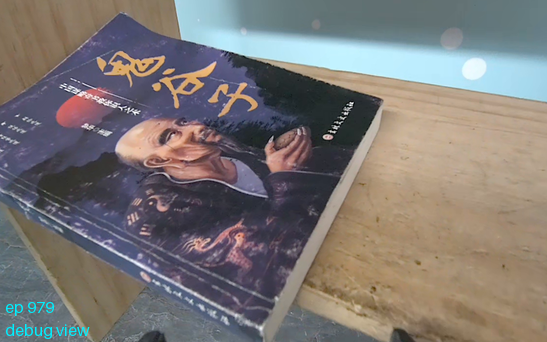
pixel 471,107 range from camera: 22.5 cm
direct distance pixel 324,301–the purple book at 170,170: 8.7 cm
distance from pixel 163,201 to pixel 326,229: 7.0 cm
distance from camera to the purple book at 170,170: 15.3 cm
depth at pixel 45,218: 13.6 cm
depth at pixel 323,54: 38.4 cm
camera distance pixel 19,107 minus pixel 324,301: 6.9 cm
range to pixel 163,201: 14.0 cm
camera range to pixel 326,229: 13.9 cm
